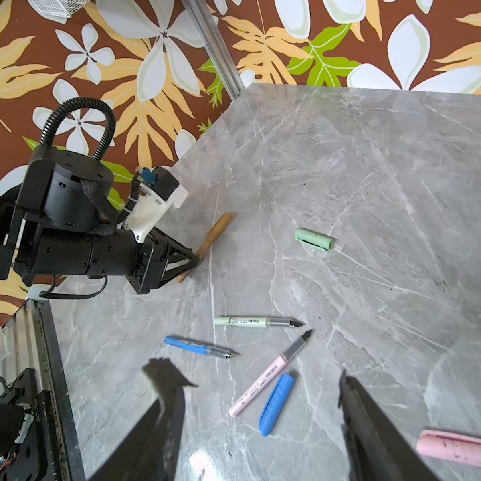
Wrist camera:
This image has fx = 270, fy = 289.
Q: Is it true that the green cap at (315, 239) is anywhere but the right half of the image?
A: no
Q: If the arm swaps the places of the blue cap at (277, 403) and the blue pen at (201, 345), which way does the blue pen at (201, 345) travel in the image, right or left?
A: right
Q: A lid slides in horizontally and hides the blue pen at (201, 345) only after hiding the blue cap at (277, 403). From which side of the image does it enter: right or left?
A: right
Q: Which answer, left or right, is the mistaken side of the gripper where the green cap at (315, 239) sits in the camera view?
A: left
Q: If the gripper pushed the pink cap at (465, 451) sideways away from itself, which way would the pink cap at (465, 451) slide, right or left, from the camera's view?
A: right
